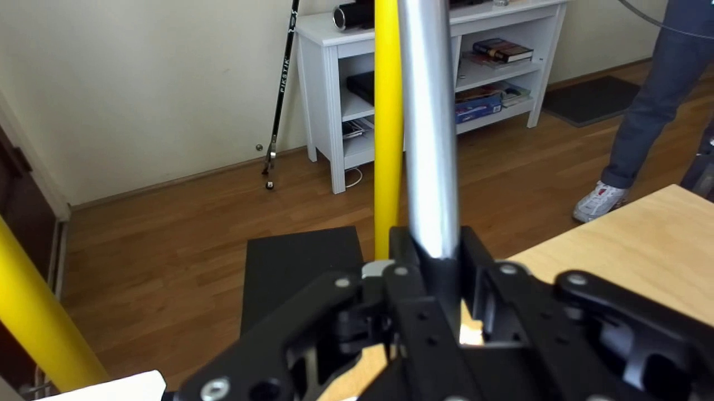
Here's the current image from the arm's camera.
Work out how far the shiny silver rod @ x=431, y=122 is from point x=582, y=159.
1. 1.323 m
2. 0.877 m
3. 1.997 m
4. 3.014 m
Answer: 3
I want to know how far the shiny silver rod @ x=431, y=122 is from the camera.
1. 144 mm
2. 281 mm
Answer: 1
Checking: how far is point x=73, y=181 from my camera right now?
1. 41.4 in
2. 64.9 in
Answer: 2
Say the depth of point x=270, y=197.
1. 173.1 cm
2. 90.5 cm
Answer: 1
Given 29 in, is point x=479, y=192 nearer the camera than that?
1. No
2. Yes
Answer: 1
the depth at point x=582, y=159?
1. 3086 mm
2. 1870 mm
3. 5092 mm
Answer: 2
